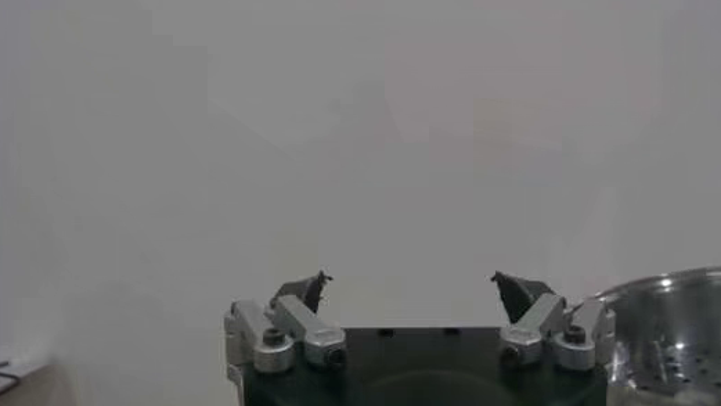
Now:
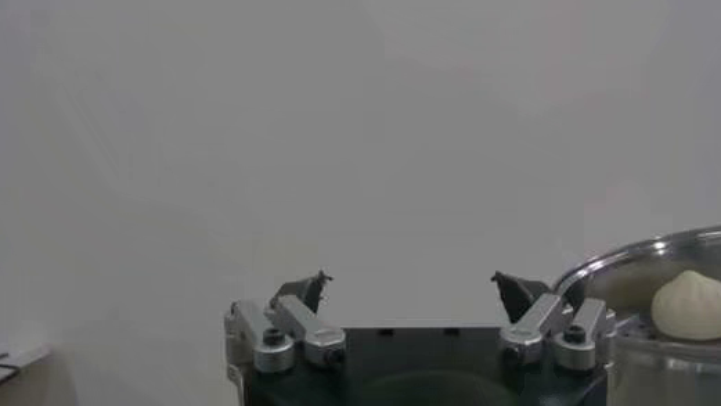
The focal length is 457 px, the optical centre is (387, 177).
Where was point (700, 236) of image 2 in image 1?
[709, 275]
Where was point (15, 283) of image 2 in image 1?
[20, 292]
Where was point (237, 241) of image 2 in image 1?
[240, 258]
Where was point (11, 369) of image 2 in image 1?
[12, 378]
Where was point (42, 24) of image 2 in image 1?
[57, 37]
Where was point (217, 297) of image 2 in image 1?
[219, 313]
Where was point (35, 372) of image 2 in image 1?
[35, 382]
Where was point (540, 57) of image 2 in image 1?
[550, 83]
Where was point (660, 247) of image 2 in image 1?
[667, 284]
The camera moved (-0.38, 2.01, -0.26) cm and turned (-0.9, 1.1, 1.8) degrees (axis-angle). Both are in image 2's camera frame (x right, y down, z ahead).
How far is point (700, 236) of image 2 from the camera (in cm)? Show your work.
Same point in image 1: (709, 275)
Lens distortion: small
Without the rotation = (709, 275) rotated by (0.9, -1.1, -1.8) degrees = (698, 256)
Disparity in y = 256 − 236 = 20 px
Pixels from centre = 256 − 177 = 79 px
Depth = (focal length × move down − pixels from centre × move ahead) ÷ disparity = (457 × 2.01 − 79 × (-0.26)) ÷ 20 = (918.57 − (-20.54)) ÷ 20 = 939.11 ÷ 20 = 47.0 cm
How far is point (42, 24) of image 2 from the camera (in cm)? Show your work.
Same point in image 1: (57, 37)
Lens distortion: small
Without the rotation = (57, 37) rotated by (0.9, -1.1, -1.8) degrees = (37, 38)
Disparity in y = 38 − 24 = 14 px
Pixels from centre = 38 − 177 = -139 px
Depth = (focal length × move down − pixels from centre × move ahead) ÷ disparity = (457 × 2.01 − (-139) × (-0.26)) ÷ 14 = (918.57 − 36.14) ÷ 14 = 882.43 ÷ 14 = 63.0 cm
